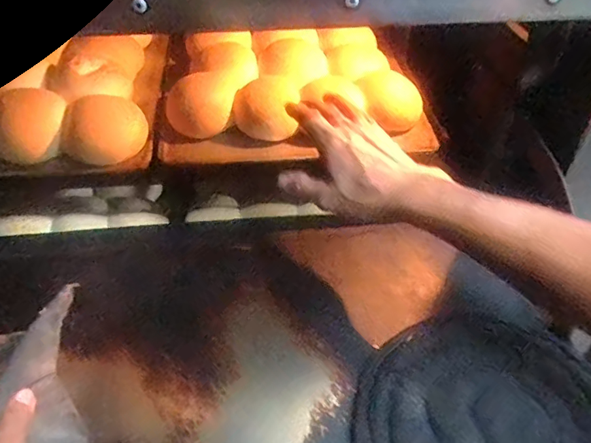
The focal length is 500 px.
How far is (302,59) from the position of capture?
646 millimetres

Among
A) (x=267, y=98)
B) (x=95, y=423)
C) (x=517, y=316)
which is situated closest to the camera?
(x=95, y=423)

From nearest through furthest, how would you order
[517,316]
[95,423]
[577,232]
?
[577,232]
[95,423]
[517,316]

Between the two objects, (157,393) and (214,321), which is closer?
(157,393)

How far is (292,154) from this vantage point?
587mm

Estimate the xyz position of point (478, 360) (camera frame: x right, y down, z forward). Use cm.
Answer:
(15.4, 11.7, 42.1)

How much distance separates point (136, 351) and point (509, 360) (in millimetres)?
318

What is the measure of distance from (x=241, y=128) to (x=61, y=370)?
12.69 inches

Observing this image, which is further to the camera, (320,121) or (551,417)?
(320,121)

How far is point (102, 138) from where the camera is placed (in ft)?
1.868

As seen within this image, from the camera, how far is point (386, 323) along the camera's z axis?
0.459 meters

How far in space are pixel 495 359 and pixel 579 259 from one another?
12.8 cm

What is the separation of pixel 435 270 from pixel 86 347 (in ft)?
1.105

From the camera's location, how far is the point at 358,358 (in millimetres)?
431

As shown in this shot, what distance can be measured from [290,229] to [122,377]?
0.762ft

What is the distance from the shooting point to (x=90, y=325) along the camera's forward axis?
45.4 cm

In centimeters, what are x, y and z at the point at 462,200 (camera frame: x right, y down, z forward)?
(12.8, -1.6, 38.4)

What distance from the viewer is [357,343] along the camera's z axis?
44.3cm

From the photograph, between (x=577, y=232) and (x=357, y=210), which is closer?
(x=577, y=232)

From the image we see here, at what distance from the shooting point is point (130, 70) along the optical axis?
66.2cm

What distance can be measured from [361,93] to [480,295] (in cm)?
28.2

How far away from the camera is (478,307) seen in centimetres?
46.4

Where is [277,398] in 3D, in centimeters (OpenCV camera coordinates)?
(-1.5, 14.4, 40.4)
